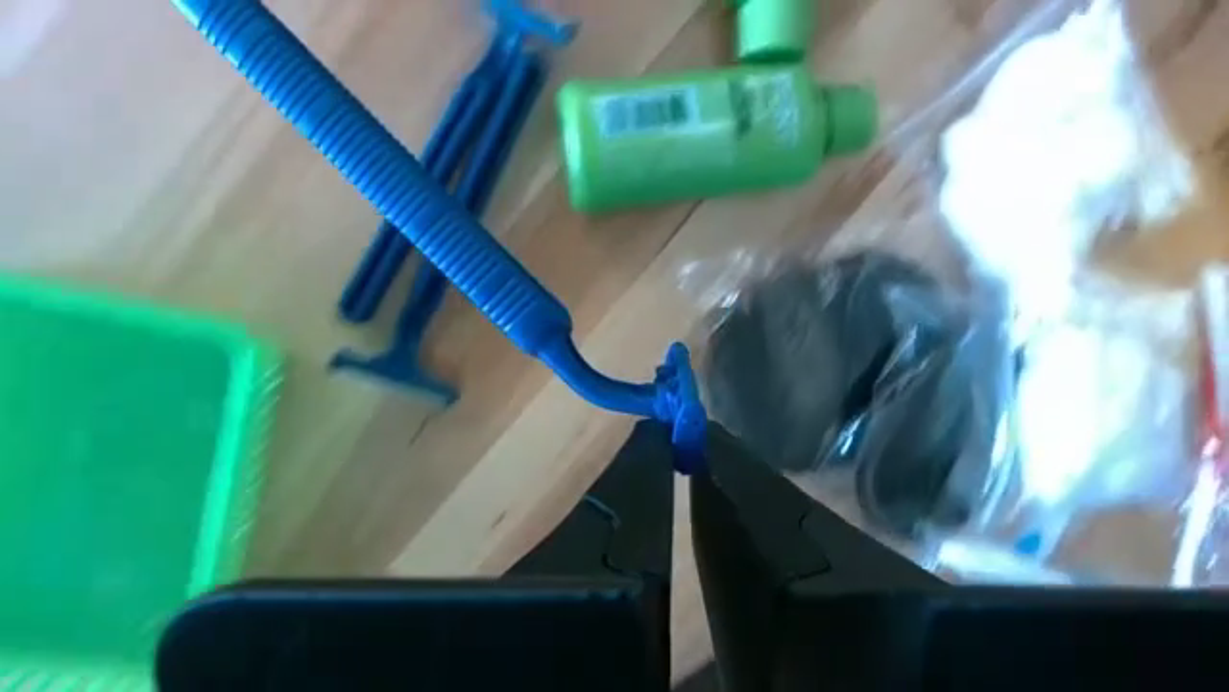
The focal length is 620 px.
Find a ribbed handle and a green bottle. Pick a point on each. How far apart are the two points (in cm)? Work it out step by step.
Ribbed handle: pixel (415, 195), depth: about 9.6 cm
Green bottle: pixel (715, 133), depth: about 18.4 cm
Offset in the image plane: about 7.2 cm
Depth offset = 18.4 - 9.6 = 8.8 cm
Straight-line distance = sqrt(offset in the image plane^2 + depth offset^2) = sqrt(7.2^2 + 8.8^2) = 11.4 cm
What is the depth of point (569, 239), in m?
0.207
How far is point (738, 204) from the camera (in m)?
0.214
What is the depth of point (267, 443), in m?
0.201
